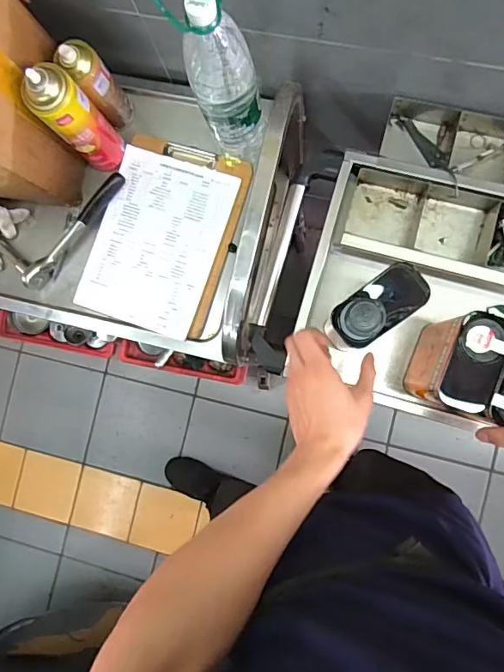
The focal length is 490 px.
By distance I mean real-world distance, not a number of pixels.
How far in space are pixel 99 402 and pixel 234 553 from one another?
1.303 meters

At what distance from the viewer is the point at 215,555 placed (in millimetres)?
405

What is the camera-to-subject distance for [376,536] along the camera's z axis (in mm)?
473

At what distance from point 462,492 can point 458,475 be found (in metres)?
0.052

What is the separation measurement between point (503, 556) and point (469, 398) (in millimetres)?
1179

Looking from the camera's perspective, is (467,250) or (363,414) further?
(467,250)

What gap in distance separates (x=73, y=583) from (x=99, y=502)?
26.4 centimetres

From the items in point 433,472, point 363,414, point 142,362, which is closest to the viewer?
point 363,414

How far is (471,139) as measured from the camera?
2.560 ft

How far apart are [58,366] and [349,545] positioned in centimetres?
139.1

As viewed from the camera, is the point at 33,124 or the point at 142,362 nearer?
the point at 33,124

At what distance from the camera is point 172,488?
60.27 inches

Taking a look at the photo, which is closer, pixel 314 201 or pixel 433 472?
pixel 314 201

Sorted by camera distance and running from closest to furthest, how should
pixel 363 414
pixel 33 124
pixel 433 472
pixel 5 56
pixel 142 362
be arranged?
1. pixel 363 414
2. pixel 5 56
3. pixel 33 124
4. pixel 142 362
5. pixel 433 472

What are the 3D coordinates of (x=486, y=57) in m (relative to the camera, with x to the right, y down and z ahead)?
(0.302, -0.359, 0.641)

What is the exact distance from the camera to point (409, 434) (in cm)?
150.2

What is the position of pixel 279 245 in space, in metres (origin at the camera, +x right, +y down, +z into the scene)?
(0.042, -0.139, 0.749)

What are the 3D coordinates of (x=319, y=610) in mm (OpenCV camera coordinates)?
(51, 205, 360)

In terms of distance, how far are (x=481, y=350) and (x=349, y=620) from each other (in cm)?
34.8

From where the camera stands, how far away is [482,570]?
18.04 inches

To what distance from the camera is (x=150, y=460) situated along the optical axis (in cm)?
156.4

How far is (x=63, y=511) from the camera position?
1595mm

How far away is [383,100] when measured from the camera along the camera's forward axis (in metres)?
0.756
